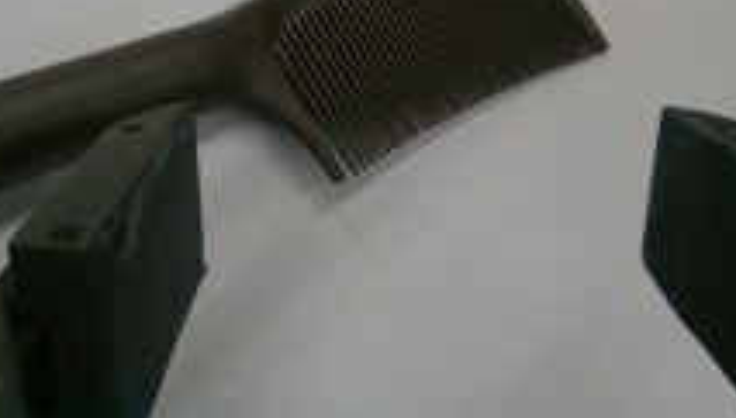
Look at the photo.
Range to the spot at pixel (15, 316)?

Approx. 71 mm.

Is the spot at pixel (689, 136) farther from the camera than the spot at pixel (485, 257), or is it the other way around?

The spot at pixel (485, 257).

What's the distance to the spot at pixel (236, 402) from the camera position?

Approx. 140 mm.

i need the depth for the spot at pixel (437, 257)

Approx. 169 mm.

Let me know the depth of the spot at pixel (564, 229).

Approx. 185 mm.

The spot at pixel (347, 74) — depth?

Approx. 170 mm.

